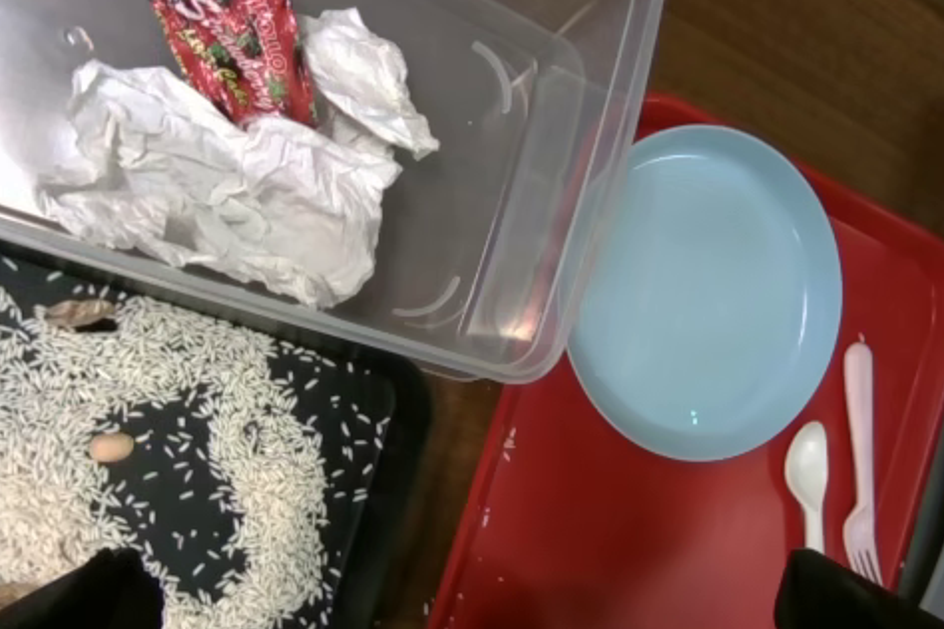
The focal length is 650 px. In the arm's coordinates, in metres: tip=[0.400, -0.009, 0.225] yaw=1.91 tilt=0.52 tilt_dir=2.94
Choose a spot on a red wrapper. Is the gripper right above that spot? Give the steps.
Red wrapper: pixel (232, 44)
Where the gripper would land: (331, 414)
Offset right in the image ≈ -0.046 m
Offset up in the image ≈ 0.161 m
Image right, in the arm's axes = (cos(yaw), sin(yaw)) = (cos(1.91), sin(1.91)) = (-0.333, 0.943)
Image up, in the arm's axes = (-sin(yaw), cos(yaw)) = (-0.943, -0.333)
Move = offset right * image right + offset up * image up = -0.046 * (-0.333, 0.943) + 0.161 * (-0.943, -0.333) = (-0.137, -0.097) m
New position = tip + move = (0.400, -0.009) + (-0.137, -0.097) = (0.263, -0.106) m
Length of the move = sqrt((-0.137)^2 + (-0.097)^2) = 0.168 m
Lined up (within 0.02 m)? 0.168 >= 0.02, so no
